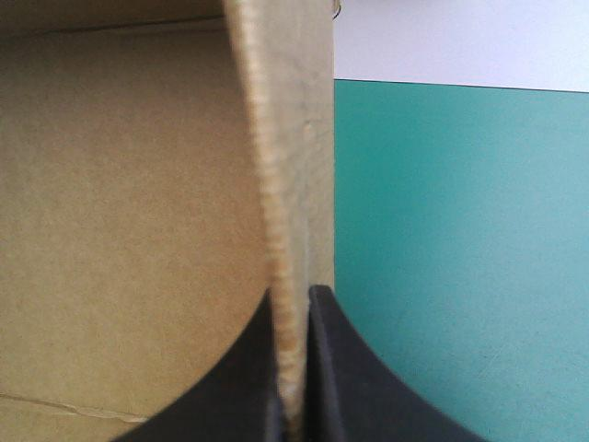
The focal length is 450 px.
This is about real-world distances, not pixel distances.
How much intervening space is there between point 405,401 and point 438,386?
370 millimetres

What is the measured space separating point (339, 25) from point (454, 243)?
16.23 inches

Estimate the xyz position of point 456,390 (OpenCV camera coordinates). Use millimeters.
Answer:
(140, 163, 392)

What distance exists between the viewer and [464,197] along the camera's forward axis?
19.09 inches

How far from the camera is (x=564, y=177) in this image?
18.01 inches

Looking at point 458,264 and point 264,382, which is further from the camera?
point 458,264

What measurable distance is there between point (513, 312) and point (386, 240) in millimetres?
138

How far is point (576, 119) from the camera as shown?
0.487 metres

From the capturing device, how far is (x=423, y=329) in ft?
1.404

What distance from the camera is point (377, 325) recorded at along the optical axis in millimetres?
445

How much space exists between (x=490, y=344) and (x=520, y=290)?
5.7cm

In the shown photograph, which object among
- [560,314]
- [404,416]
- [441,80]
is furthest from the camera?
[441,80]

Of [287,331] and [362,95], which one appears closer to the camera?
[287,331]

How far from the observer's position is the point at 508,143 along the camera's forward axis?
0.500m

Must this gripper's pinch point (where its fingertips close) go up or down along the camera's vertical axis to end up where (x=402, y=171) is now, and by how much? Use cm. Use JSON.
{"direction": "up", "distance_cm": 6.5}

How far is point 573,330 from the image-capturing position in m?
0.384

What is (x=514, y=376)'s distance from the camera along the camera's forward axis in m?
0.382

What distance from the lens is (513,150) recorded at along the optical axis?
0.493 meters

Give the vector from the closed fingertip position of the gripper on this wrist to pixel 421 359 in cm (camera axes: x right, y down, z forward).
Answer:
(11.4, 11.3, 29.2)

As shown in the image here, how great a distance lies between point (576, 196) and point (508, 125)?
0.364ft

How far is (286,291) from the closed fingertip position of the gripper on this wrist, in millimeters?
34

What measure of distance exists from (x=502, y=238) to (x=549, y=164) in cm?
9.8

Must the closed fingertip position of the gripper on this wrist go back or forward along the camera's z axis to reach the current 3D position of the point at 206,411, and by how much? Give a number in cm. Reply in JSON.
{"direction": "back", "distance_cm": 5.7}

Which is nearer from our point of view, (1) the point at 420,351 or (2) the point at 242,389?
(2) the point at 242,389

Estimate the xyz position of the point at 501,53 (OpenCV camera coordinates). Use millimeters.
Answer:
(256, -180, 566)

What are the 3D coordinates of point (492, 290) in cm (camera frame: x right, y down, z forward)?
(18.5, 8.4, 42.4)

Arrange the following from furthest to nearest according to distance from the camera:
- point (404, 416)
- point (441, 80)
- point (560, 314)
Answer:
point (441, 80) > point (560, 314) > point (404, 416)
